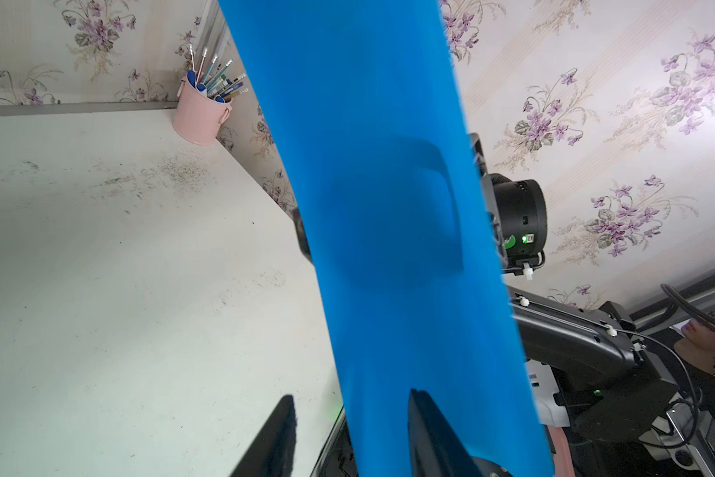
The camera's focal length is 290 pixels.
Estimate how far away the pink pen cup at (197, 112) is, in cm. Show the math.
Real span ≈ 10.7 cm
Edge pixels: (185, 138), (206, 96)
Apparent span = √((206 − 185)² + (138 − 96)²) = 47 px
Depth = focal length × real span ÷ apparent span = 290 × 10.7 ÷ 47 = 66.0 cm
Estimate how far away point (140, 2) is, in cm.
54.1
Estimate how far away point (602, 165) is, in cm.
51.4
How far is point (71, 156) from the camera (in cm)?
48.4
